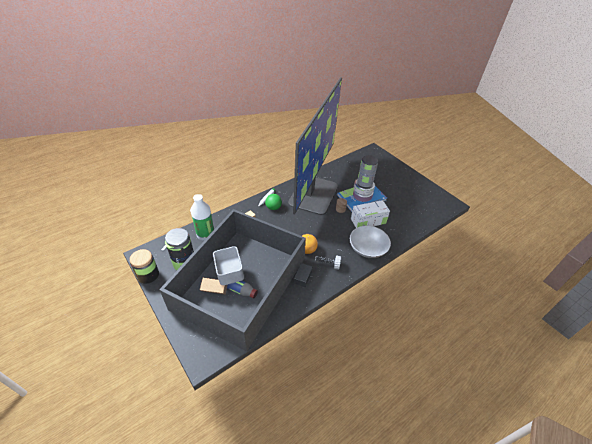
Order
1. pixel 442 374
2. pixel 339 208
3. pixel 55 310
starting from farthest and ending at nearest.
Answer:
1. pixel 55 310
2. pixel 442 374
3. pixel 339 208

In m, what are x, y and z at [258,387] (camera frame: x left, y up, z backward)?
(0.188, -0.831, -1.830)

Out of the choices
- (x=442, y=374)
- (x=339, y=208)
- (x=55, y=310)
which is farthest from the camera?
(x=55, y=310)

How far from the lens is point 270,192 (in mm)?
1575

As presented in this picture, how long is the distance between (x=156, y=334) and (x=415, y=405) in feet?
4.61

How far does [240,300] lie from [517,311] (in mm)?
1818

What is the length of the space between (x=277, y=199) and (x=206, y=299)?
49.6cm

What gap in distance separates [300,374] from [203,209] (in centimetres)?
107.3

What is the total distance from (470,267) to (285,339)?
132.0 cm

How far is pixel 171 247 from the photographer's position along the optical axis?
3.931ft

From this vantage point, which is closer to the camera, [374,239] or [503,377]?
[374,239]

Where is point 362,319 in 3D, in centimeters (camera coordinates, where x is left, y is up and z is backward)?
(-38.9, -56.5, -211.5)

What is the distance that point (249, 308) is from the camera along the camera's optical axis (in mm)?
1195

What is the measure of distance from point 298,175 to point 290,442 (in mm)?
1243

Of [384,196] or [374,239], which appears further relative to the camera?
[384,196]

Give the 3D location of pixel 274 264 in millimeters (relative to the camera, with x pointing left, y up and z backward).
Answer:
(77, -155, -1325)

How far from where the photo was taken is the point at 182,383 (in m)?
1.83

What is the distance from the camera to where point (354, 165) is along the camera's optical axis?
1.76 meters

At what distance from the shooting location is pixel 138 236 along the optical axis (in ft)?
8.19

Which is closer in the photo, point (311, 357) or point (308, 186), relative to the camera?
point (308, 186)

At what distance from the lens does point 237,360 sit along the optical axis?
1.09 m

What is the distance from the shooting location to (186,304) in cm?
107.3

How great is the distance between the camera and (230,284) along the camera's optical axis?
1212 millimetres
